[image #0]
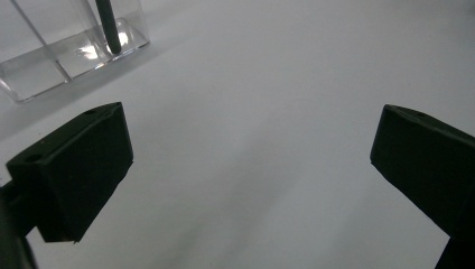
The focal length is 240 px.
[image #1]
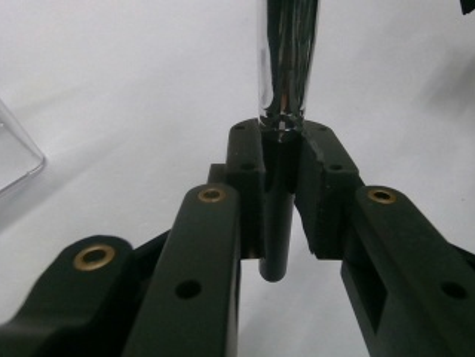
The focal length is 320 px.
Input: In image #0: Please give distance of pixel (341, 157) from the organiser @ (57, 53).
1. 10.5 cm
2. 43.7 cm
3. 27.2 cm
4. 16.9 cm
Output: 3
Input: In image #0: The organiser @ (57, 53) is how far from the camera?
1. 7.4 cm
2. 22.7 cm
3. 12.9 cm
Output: 2
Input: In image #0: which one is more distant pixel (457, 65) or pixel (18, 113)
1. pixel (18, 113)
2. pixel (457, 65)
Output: 2
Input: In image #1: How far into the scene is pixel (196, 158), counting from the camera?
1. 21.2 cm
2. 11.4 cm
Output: 1
